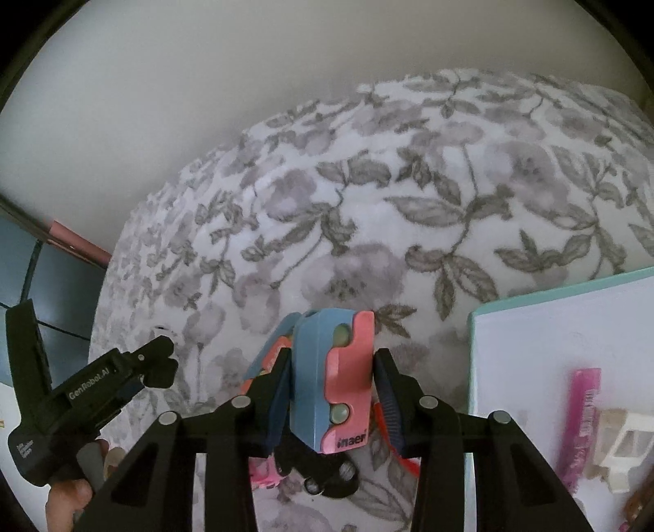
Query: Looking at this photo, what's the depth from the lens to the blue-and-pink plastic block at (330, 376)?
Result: Roughly 101mm from the viewpoint.
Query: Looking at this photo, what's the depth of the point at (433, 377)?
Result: Roughly 129mm from the viewpoint.
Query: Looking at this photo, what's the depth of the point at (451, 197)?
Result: Roughly 156mm from the viewpoint.
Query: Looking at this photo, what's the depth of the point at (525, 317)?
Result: Roughly 109mm from the viewpoint.
